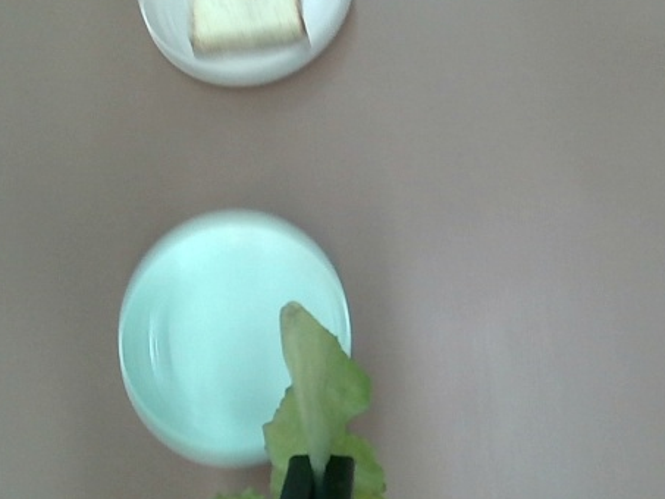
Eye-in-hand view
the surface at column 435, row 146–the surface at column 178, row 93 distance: 24 centimetres
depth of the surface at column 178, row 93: 55 centimetres
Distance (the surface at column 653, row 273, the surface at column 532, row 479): 19 centimetres
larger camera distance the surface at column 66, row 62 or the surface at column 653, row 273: The surface at column 66, row 62
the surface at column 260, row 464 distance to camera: 47 centimetres
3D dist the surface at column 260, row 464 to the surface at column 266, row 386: 7 centimetres
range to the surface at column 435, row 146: 50 centimetres
